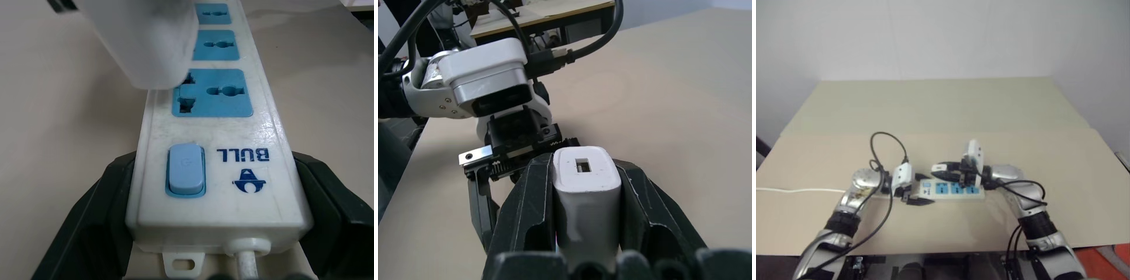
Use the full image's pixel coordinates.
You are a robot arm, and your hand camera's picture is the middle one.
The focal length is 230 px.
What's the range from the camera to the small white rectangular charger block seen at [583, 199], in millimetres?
69 mm
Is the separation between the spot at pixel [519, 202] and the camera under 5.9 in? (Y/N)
Y
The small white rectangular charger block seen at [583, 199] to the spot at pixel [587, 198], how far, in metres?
0.001 m
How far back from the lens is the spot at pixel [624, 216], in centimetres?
7.1 cm
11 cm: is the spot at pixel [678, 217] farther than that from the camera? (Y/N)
N
